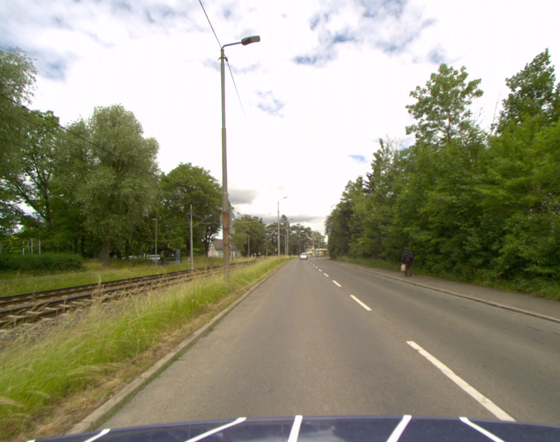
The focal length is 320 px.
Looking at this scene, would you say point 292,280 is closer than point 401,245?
Yes

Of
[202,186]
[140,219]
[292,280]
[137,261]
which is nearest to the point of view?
[292,280]

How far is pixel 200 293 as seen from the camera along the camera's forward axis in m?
7.82

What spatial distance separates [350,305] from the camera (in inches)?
374

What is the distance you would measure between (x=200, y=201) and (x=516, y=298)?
151 feet

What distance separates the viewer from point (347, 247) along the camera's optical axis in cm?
5053

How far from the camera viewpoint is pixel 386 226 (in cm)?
2736

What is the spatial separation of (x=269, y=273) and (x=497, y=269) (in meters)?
14.5

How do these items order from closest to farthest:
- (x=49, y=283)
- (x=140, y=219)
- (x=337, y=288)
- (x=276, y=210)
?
(x=337, y=288)
(x=49, y=283)
(x=140, y=219)
(x=276, y=210)

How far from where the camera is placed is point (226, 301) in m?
10.4

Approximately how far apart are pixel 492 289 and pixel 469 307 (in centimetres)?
321

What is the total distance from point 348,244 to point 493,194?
3893 cm

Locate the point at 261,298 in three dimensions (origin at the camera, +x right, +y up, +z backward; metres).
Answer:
(-0.66, -2.85, -11.59)

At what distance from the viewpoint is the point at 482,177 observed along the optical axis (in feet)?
47.2

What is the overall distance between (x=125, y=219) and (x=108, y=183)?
4.01 metres

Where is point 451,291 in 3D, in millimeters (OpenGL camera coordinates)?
(6797, -2806, -12116)

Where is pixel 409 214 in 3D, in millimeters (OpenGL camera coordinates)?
(10092, 431, -24535)

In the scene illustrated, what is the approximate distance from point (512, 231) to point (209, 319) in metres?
11.2

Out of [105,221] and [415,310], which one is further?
[105,221]

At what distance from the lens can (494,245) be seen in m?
12.1

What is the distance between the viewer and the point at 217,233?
217ft

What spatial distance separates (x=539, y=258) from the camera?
31.2 feet

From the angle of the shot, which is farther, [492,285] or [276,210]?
[276,210]
